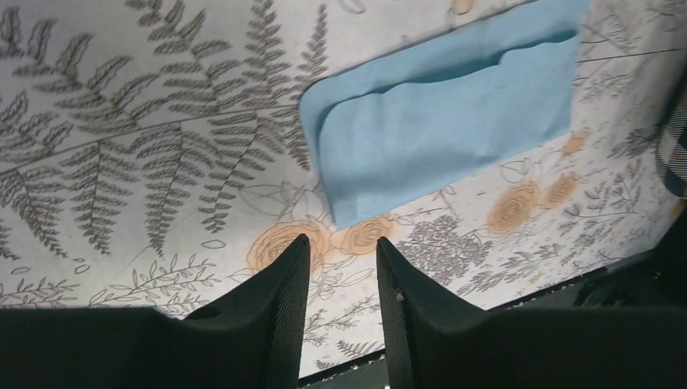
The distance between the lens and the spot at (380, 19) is 127 mm.
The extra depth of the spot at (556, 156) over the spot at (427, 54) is 76 mm.
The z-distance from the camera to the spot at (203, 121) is 122 mm.
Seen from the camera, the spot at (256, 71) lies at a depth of 120 mm.
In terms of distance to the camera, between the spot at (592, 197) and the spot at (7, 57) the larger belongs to the spot at (592, 197).
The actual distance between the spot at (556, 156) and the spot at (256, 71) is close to 186 mm.
